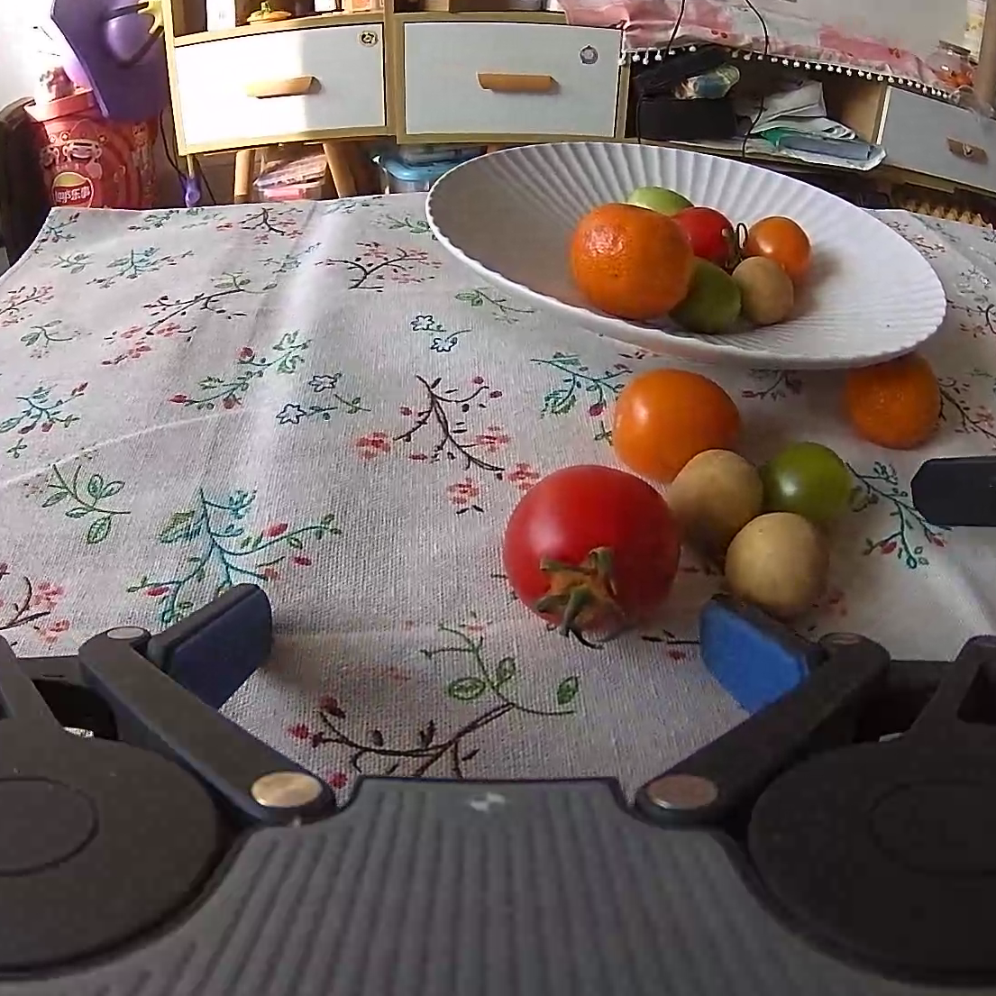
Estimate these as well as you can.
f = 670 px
Assess: is the red tomato seen at (589, 546) too wide for a finger spread of 0.09 metres?
Answer:
No.
Which way along the image's horizontal axis does the red tomato seen at (589, 546) need to go to meet the green tomato seen at (804, 480)? Reply with left or right.
Answer:
Right.
Across the image, toward the white ribbed bowl seen at (504, 213), which way does the orange tomato seen at (674, 415) need to go? Left or right?
Answer:
Left.
